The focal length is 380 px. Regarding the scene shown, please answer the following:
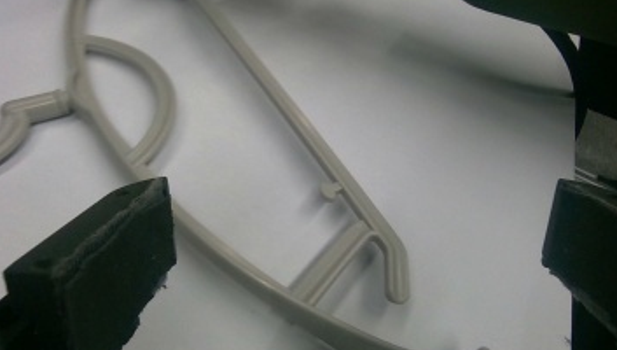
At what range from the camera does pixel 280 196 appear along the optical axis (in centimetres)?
20.2

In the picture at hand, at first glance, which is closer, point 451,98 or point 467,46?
point 451,98

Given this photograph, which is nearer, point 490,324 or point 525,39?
point 490,324

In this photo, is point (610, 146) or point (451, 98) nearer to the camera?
point (451, 98)

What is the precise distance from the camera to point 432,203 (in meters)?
0.21

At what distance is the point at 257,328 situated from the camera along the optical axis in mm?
159

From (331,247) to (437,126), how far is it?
128mm

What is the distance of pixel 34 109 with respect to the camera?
0.705 feet

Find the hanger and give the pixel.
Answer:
(339, 263)

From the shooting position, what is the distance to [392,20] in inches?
13.91

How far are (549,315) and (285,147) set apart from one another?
0.16m

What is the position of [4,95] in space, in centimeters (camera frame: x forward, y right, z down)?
(22.0, -17.2, -4.5)

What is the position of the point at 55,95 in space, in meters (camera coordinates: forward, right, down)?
(0.222, -0.146, -0.046)

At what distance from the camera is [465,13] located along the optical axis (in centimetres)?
39.0

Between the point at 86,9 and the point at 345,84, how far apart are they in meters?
0.20

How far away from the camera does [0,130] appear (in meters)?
0.20

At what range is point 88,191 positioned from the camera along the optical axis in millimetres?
188

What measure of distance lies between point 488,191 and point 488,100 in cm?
9.8
